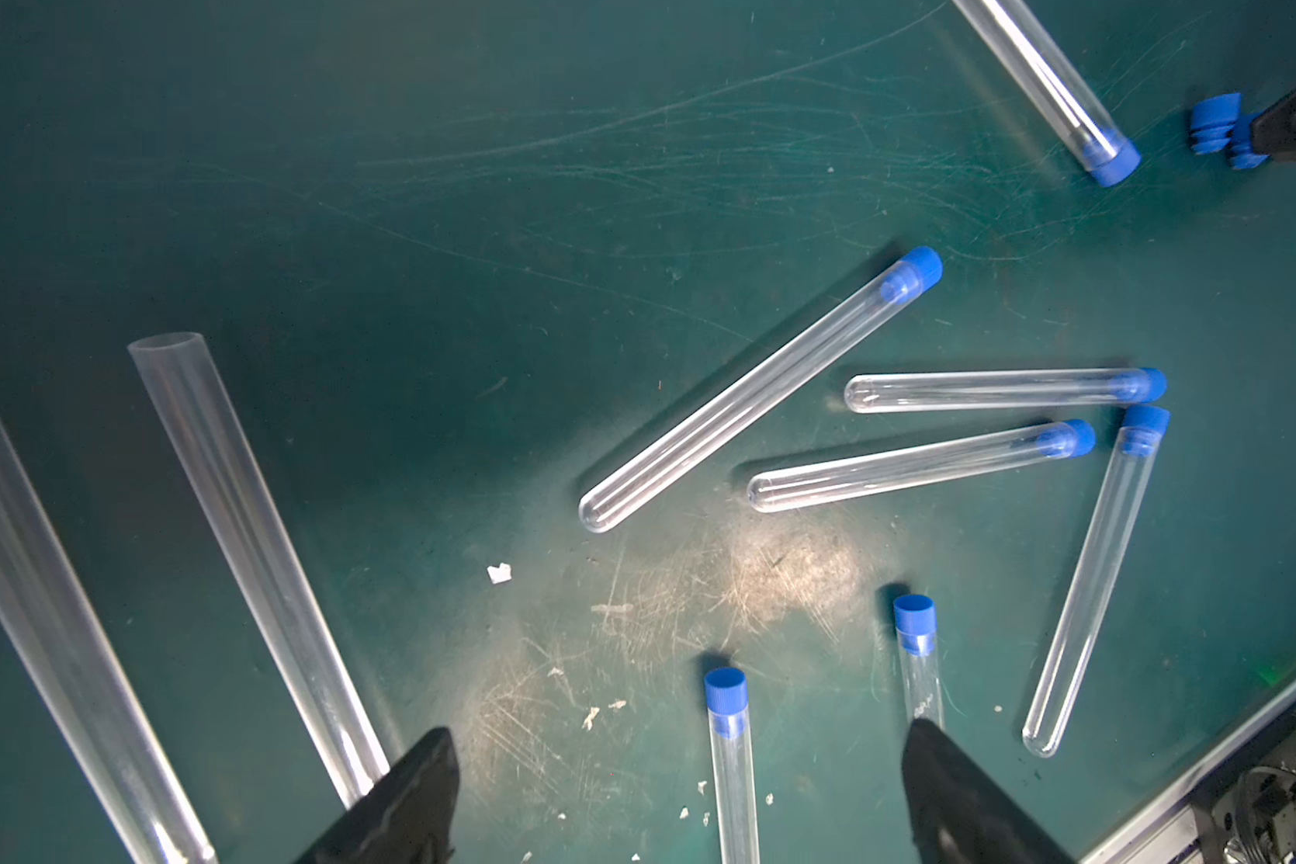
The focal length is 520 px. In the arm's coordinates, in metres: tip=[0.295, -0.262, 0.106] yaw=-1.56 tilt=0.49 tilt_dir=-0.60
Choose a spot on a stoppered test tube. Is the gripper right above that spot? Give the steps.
Stoppered test tube: pixel (1146, 422)
Where the gripper would land: (606, 557)
Offset right in the picture ≈ 0.247 m
Offset up in the picture ≈ 0.037 m
Picture right, in the arm's axes = (cos(yaw), sin(yaw)) = (cos(-1.56), sin(-1.56)) = (0.011, -1.000)
Picture up, in the arm's axes = (-sin(yaw), cos(yaw)) = (1.000, 0.011)
Move = offset right × picture right + offset up × picture up = 0.247 × (0.011, -1.000) + 0.037 × (1.000, 0.011) = (0.040, -0.247) m
New position = tip + move = (0.295, -0.262) + (0.040, -0.247) = (0.335, -0.509) m
Distance to move = √(0.040² + (-0.247)²) = 0.250 m
Lined up (within 0.02 m)? 0.250 ≥ 0.02, so no
